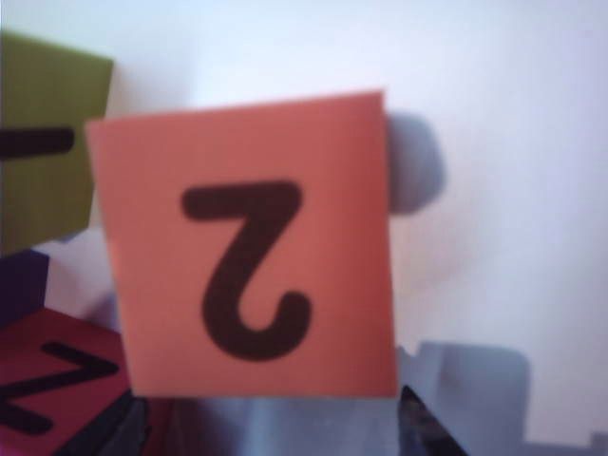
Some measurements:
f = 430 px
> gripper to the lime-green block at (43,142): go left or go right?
left
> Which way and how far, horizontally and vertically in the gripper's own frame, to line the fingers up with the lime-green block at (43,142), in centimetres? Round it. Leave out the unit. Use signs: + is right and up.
(-6, 5)
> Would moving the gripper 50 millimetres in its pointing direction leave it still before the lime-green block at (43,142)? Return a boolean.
False
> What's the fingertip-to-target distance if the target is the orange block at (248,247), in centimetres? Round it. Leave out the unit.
4
